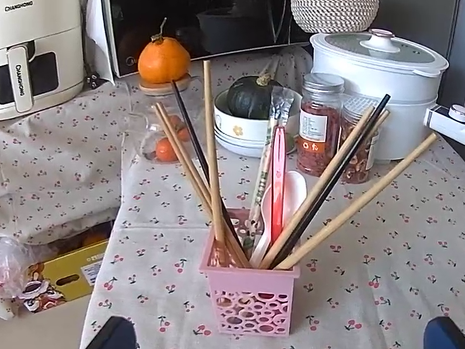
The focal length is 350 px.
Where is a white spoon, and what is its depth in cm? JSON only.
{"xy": [294, 182], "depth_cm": 28.3}
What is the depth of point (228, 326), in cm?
31.3
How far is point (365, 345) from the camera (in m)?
0.312
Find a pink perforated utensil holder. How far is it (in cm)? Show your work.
Position in the image: (251, 301)
Edge pixels: (207, 279), (292, 294)
Size in pixels = √((292 − 207)² + (294 − 279)²) = 86 px
True size ≈ 7.0 cm
Distance = focal length × true size / size in pixels = 350 × 7.0 / 86 = 28.5 cm
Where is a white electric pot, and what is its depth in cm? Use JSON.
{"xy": [375, 64], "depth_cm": 42.6}
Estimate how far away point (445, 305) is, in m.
0.347
